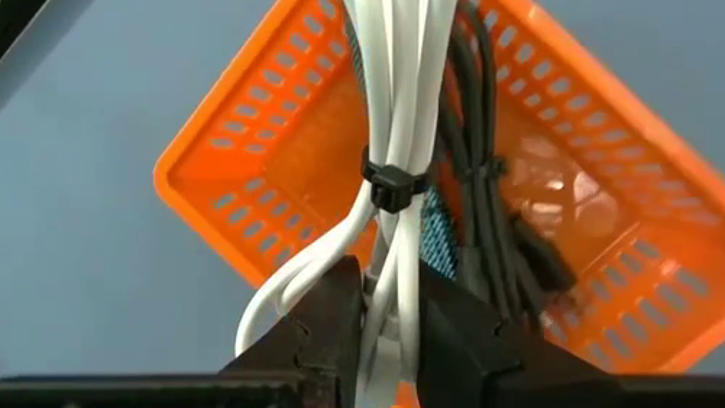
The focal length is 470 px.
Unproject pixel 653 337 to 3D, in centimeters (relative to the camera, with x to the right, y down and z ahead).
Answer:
(8.8, 4.1, 14.6)

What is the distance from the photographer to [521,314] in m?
0.147

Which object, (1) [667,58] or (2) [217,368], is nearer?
(1) [667,58]

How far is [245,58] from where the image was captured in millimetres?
138

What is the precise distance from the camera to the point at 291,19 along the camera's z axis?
0.137m

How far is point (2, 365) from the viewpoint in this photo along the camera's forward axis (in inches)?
9.15

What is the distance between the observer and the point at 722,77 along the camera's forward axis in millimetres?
161

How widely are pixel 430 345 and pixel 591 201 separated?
0.388 feet

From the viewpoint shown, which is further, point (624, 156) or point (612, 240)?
point (612, 240)

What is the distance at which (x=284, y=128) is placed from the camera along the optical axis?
0.185 metres

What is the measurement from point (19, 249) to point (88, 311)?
0.046 metres

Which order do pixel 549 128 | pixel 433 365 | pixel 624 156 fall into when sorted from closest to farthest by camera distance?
pixel 433 365 → pixel 624 156 → pixel 549 128

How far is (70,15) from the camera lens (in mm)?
195

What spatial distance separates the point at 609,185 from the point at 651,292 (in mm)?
39

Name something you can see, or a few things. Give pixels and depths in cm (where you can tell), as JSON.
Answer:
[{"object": "orange basket", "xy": [293, 148], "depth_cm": 19.1}, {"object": "white cable", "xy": [397, 61]}, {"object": "black cable", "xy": [495, 191]}]

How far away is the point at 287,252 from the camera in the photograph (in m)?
0.169

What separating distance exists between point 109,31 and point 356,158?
0.395 ft

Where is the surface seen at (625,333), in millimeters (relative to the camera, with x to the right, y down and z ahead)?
(85, 42, 155)
